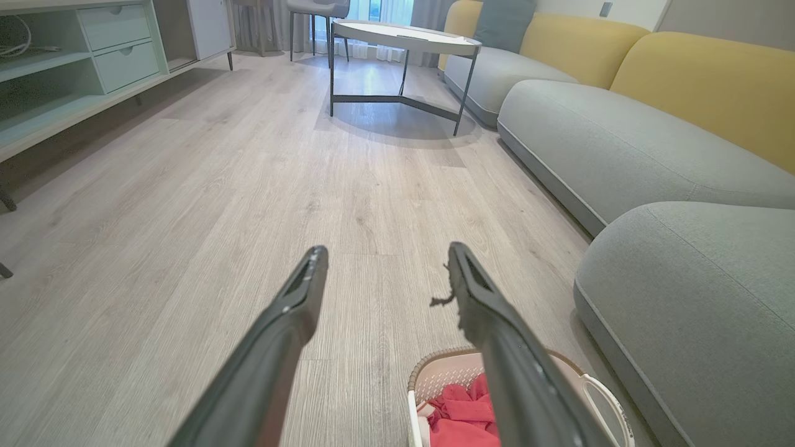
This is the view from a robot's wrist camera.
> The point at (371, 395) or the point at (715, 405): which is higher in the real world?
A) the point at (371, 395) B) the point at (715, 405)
B
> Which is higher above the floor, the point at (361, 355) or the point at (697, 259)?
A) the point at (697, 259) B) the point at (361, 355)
A
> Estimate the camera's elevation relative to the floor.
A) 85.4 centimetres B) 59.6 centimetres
B
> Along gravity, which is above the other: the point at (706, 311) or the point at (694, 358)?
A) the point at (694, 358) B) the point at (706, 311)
B
